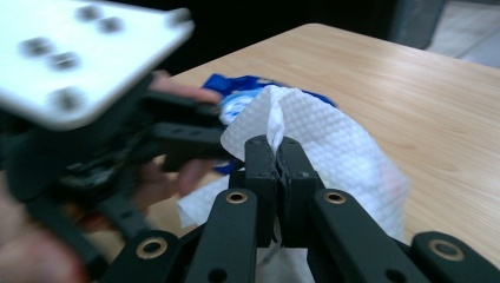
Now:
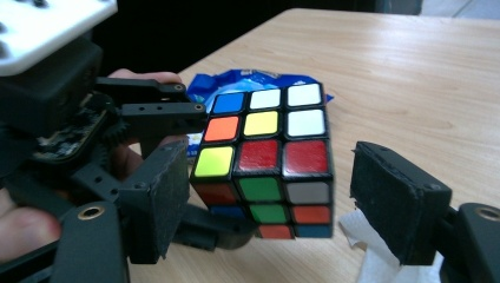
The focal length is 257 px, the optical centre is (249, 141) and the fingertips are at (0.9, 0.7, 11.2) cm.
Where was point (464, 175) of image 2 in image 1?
[462, 219]
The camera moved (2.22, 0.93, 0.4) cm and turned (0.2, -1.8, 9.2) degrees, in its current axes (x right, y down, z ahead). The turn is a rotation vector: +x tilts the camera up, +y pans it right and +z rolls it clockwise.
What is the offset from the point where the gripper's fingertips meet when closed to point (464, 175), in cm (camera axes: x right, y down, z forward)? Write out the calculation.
Same point in image 1: (462, 219)
Lens distortion: small
Without the rotation = (462, 219) rotated by (-0.2, 1.8, -9.2) degrees = (486, 185)
Shift in x = 486 - 464 = 22 px
Pixels from centre = 486 - 249 = 237 px
Depth = (focal length × move right - pixels from centre × move ahead) / shift = (257 × 2.22 - 237 × 0.4) / 22 = (570.54 - 94.8) / 22 = 475.74 / 22 = 21.6 cm
Right of the camera ≈ 18.3 cm
Down from the camera ≈ 2.9 cm
From the fingertips = (right, down, depth) - fingertips = (18.3, 2.9, 21.6) - (0.9, 0.7, 11.2) = (17.4, 2.2, 10.4) cm
Between the fingers? no
